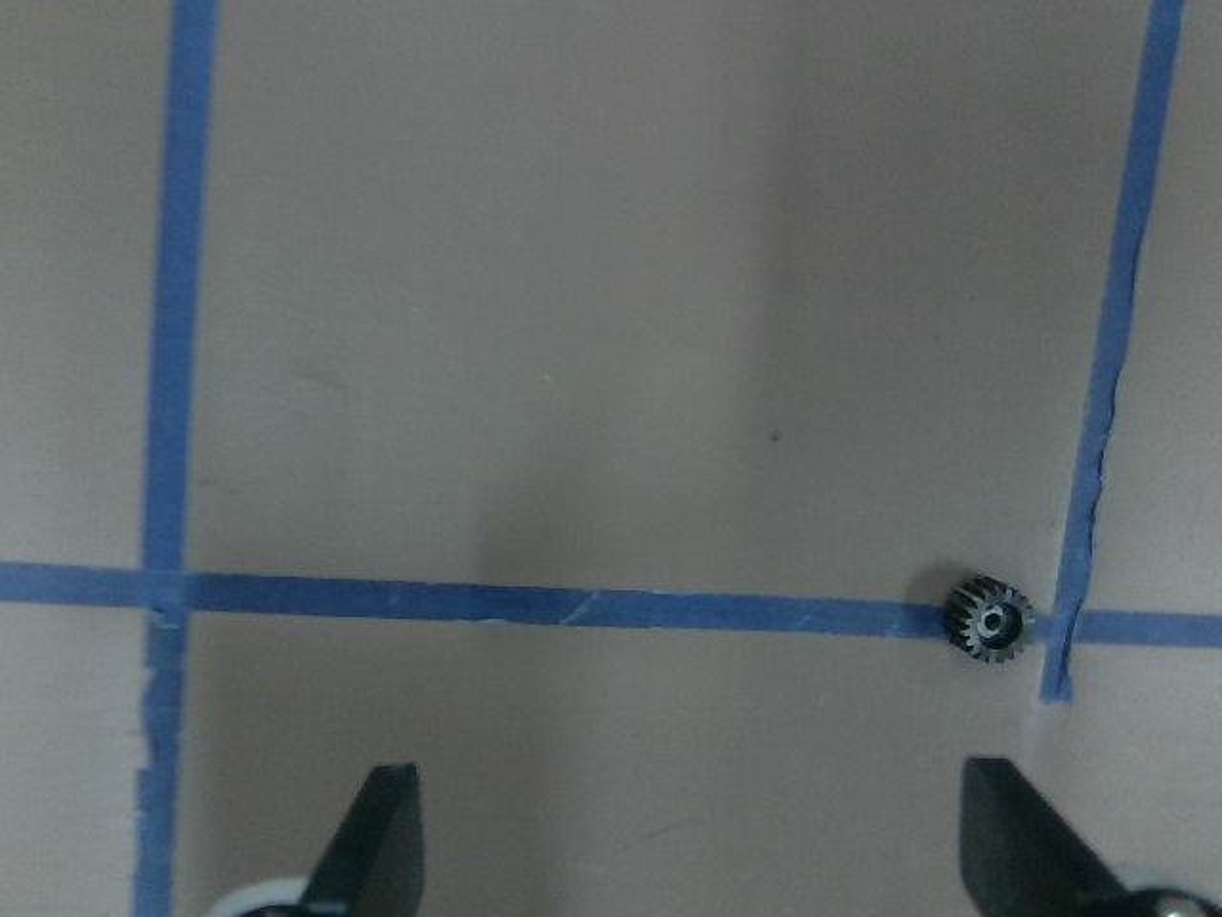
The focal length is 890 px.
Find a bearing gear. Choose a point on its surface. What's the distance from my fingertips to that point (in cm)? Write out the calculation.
Where the fingertips would meet: pixel (684, 779), depth ≈ 16.0 cm
Bearing gear: pixel (990, 616), depth ≈ 22.4 cm
Ahead = object depth − fingertip depth = 22.4 − 16.0 = 6.4 cm
Right of the fingertips ≈ 8.2 cm
Down from the fingertips ≈ -1.8 cm
Total distance = √(ahead² + right² + down²) = √(6.4² + 8.2² + (-1.8)²) = 10.6 cm
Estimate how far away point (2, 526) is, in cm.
19.2
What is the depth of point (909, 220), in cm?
21.7
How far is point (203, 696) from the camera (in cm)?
20.0
